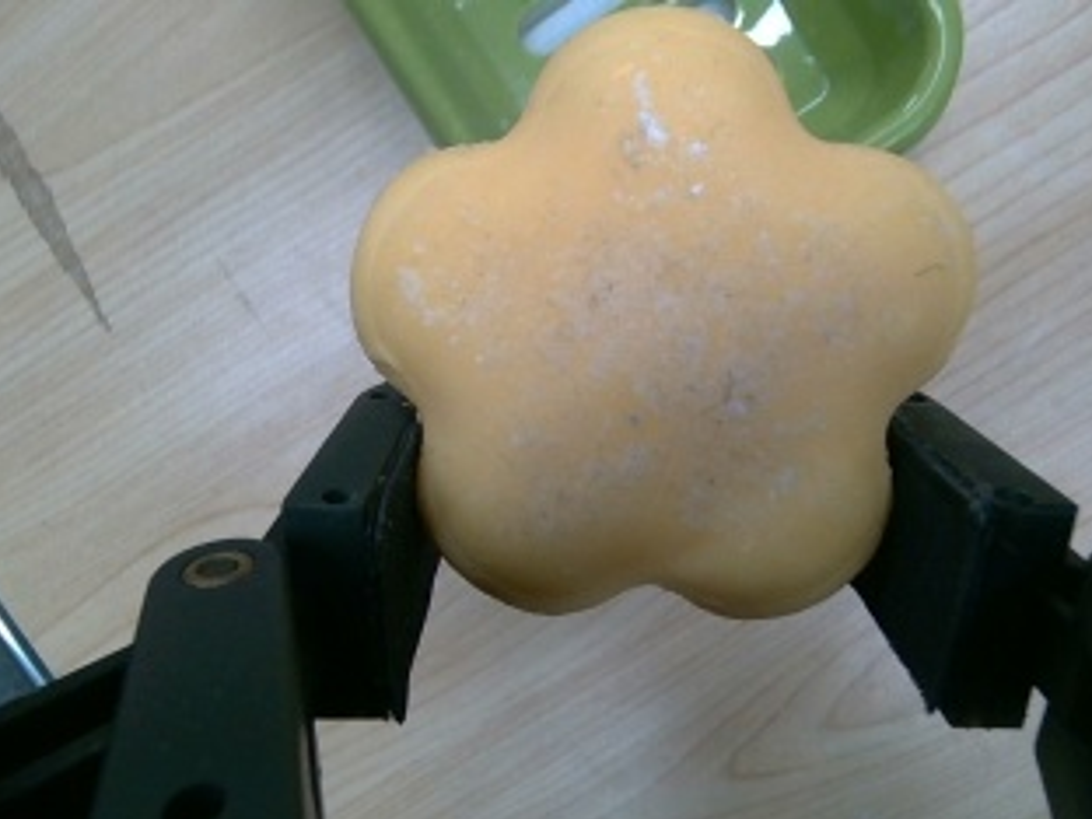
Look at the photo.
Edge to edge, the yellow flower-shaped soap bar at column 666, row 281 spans 6.4 cm.
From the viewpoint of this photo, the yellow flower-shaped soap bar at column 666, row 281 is 7.5 cm away.
